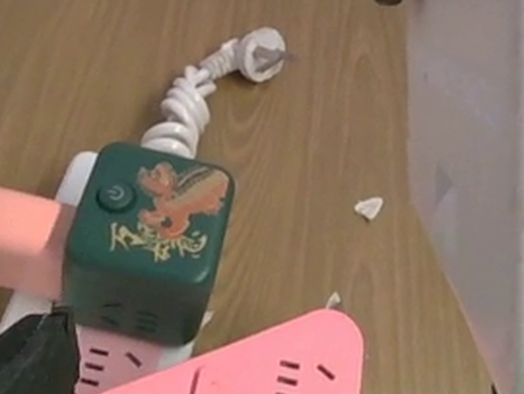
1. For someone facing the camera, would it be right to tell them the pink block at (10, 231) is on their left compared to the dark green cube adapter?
No
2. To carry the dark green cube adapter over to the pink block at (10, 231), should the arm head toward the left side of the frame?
Yes
